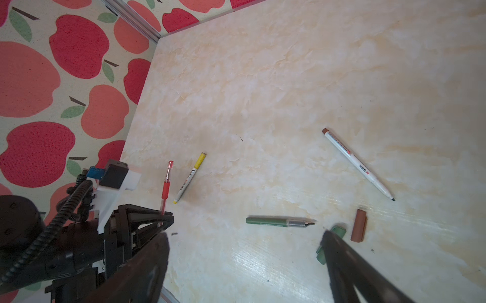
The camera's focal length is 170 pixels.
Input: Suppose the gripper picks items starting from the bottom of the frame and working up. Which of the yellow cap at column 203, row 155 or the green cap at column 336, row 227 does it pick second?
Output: The yellow cap
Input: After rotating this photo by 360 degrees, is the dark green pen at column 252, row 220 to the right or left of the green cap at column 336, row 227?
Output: Left
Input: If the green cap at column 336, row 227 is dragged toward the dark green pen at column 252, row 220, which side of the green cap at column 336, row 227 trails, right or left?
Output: Right
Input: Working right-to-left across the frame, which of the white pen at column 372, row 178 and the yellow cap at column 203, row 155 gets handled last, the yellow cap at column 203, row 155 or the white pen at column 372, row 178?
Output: The yellow cap
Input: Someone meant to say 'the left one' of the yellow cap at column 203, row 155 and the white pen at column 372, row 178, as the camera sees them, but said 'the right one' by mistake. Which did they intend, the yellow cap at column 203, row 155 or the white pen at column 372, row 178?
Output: The yellow cap
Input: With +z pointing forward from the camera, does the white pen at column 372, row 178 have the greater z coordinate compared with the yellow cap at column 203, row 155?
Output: No
